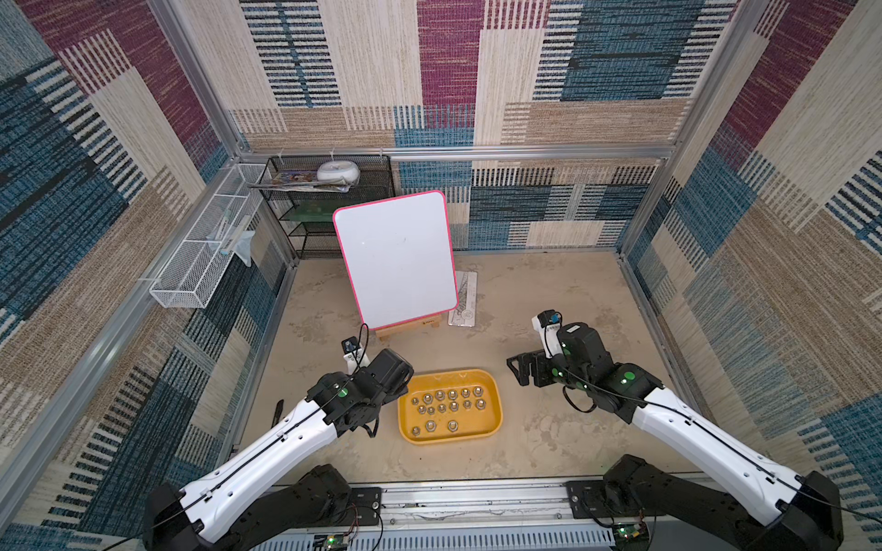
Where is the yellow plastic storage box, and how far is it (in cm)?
(453, 405), 87.8 cm
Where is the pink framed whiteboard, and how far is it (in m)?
(402, 256), 0.893 m
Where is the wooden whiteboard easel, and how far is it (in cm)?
(439, 321), 101.6 cm
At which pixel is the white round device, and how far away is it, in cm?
(344, 171), 90.1 cm
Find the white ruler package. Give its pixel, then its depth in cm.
(463, 314), 105.5 cm
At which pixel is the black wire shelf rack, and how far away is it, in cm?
(304, 192), 81.4 cm
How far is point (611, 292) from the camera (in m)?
1.128
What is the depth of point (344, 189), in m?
0.821
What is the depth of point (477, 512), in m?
0.744
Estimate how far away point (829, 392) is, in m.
0.607
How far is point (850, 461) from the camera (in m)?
0.580
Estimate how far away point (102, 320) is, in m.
0.576
